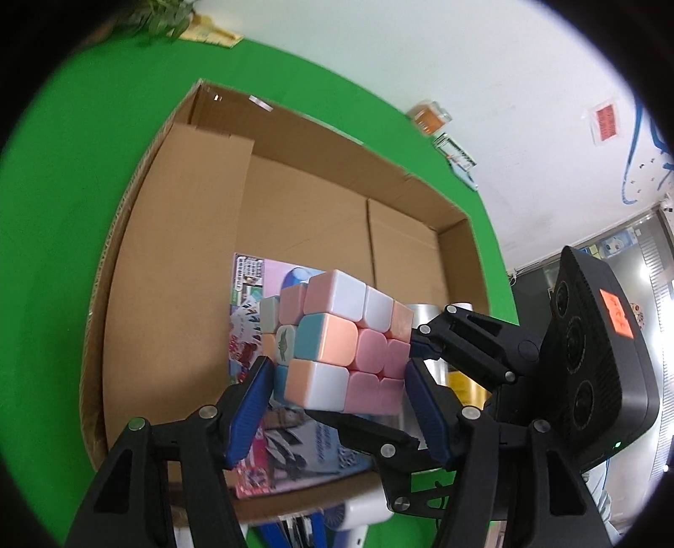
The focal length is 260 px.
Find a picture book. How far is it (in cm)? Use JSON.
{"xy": [295, 451], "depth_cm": 16.3}
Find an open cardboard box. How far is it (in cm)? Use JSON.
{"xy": [177, 270], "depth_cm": 13.1}
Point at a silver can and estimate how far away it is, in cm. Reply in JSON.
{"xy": [426, 310], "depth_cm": 22.9}
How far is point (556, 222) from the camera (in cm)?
124.2
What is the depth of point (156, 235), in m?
0.127
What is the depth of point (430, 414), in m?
0.079
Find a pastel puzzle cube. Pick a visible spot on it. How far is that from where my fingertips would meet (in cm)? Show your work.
Where the fingertips would meet: pixel (338, 357), depth ≈ 13.1 cm
Pastel puzzle cube: pixel (341, 344), depth ≈ 9.7 cm
Forward = object depth − fingertip depth = 9.7 − 13.1 = -3.4 cm
Right of the fingertips ≈ 0.1 cm
Down from the fingertips ≈ -1.4 cm
Straight-line distance = √(forward² + right² + down²) = √((-3.4)² + 0.1² + (-1.4)²) = 3.7 cm
